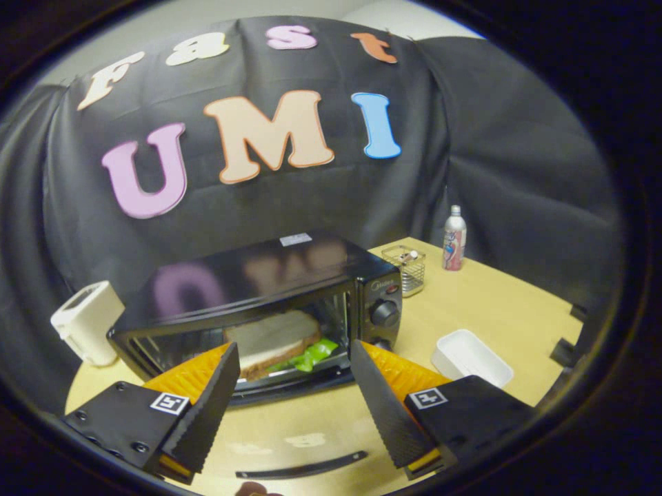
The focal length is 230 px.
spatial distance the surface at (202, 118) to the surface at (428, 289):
829 mm
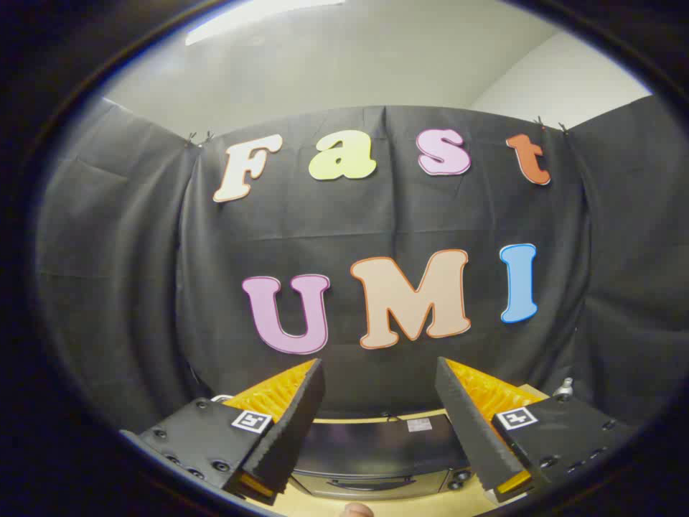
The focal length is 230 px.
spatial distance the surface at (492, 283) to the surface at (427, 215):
336 mm
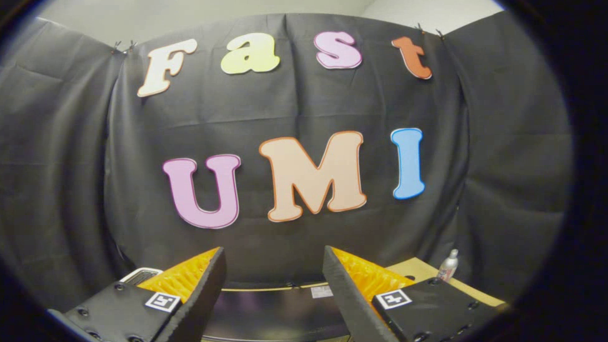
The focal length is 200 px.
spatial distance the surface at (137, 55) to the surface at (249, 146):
870 mm
